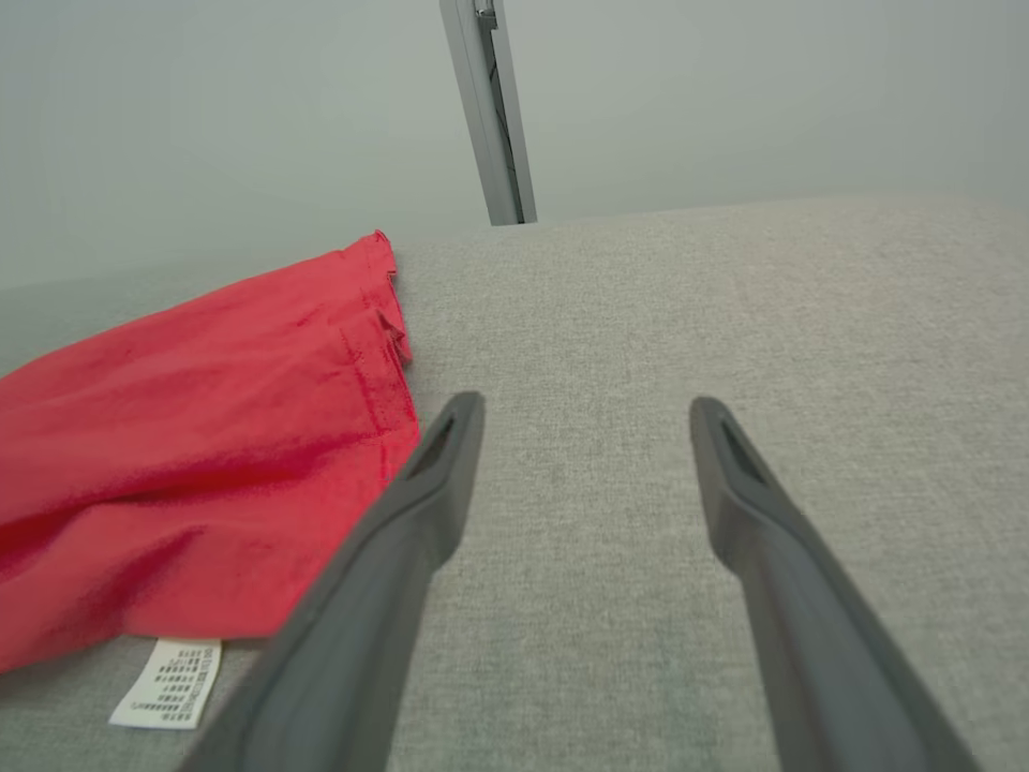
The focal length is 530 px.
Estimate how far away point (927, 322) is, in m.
0.242
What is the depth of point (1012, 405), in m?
0.197
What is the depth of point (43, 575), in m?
0.152
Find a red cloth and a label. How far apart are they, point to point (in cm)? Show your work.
Red cloth: pixel (145, 486), depth ≈ 17.5 cm
Label: pixel (163, 700), depth ≈ 14.6 cm
Offset in the image plane ≈ 6.3 cm
Depth offset = 17.5 - 14.6 = 2.9 cm
Total distance = √(offset in the image plane² + depth offset²) = √(6.3² + 2.9²) = 6.9 cm
